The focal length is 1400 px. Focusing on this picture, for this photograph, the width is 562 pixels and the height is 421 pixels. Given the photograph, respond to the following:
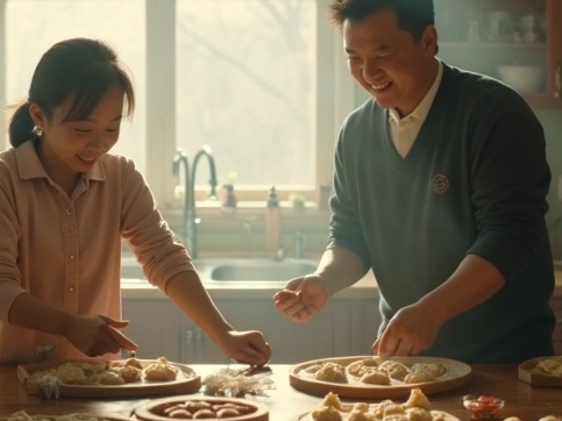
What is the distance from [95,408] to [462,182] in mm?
1025

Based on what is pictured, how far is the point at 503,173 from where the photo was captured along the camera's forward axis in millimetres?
3008

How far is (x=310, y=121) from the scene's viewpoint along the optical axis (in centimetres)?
515

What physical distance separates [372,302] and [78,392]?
1.97 m

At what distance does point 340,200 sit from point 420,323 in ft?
1.92

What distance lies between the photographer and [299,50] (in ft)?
16.8

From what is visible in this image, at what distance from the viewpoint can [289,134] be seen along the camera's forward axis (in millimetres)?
5170

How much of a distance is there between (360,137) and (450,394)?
2.68ft

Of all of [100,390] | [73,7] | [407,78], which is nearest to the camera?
[100,390]

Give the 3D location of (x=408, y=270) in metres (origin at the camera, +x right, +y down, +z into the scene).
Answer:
(0.29, 0.13, 3.19)

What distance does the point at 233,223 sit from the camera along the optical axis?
5.06m

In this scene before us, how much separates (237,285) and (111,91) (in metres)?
1.66

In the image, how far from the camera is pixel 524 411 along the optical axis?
2522mm

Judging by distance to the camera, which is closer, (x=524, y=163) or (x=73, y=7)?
(x=524, y=163)

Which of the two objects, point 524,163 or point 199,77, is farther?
point 199,77

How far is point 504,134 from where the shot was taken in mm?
3023

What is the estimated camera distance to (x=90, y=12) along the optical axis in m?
5.06

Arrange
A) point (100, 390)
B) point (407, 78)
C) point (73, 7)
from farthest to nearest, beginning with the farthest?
1. point (73, 7)
2. point (407, 78)
3. point (100, 390)

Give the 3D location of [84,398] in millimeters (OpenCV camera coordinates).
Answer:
(-364, 348, 2579)

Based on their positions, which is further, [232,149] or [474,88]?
[232,149]

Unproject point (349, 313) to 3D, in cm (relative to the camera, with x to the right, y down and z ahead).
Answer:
(21, 32, 444)

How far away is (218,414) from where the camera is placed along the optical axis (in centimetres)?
234

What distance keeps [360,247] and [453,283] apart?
48 centimetres
